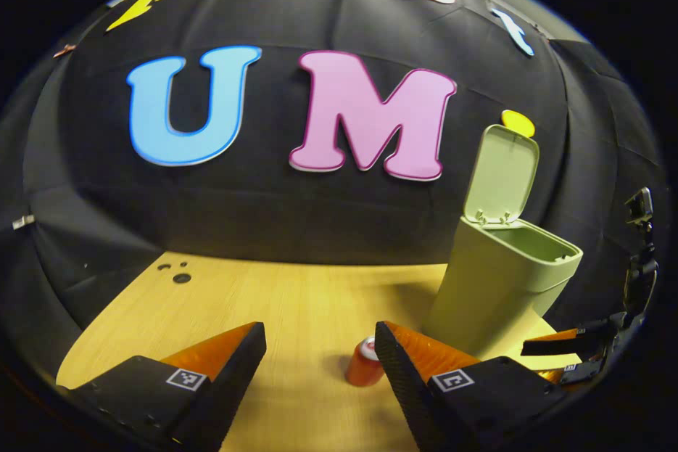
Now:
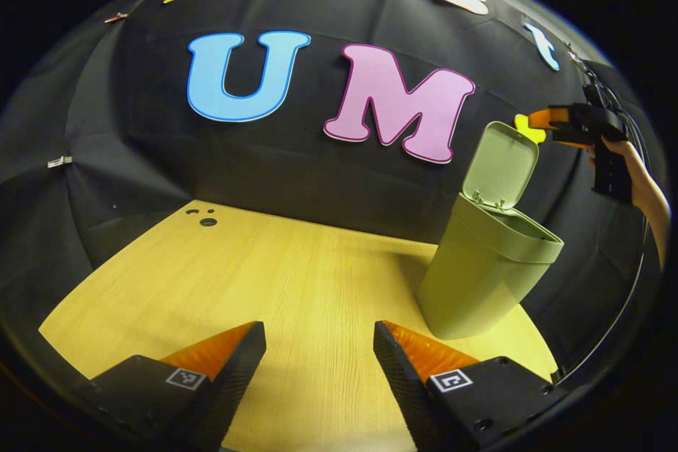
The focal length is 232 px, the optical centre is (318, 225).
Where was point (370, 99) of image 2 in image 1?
[339, 117]
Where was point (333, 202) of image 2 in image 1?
[315, 240]
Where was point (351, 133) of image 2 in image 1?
[323, 161]
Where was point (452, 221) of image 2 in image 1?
[456, 249]
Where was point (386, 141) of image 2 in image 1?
[364, 165]
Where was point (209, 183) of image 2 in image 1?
[177, 233]
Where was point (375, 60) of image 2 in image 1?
[340, 68]
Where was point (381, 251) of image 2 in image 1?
[377, 285]
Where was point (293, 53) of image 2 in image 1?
[242, 72]
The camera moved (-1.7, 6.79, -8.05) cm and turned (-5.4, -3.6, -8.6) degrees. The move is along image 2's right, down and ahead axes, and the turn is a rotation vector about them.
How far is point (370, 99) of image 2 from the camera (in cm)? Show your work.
Match in image 1: (339, 117)
Lens distortion: too large to triangulate
Depth by eye ≈ 48.9 cm
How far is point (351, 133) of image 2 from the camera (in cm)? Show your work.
Match in image 1: (323, 161)
Lens distortion: too large to triangulate
Depth by eye ≈ 55.1 cm
